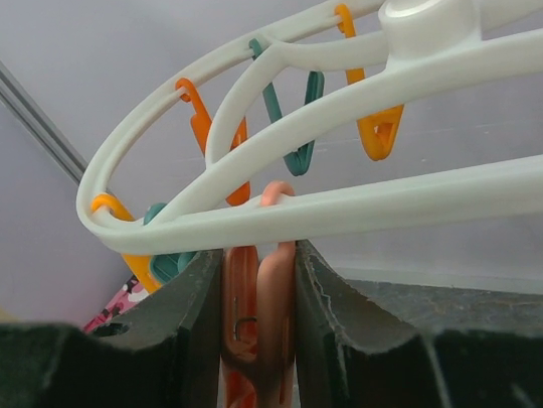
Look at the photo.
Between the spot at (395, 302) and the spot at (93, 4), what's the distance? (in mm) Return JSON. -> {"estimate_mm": 559}
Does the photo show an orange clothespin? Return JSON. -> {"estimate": true}
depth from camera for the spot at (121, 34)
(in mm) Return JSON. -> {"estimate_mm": 546}
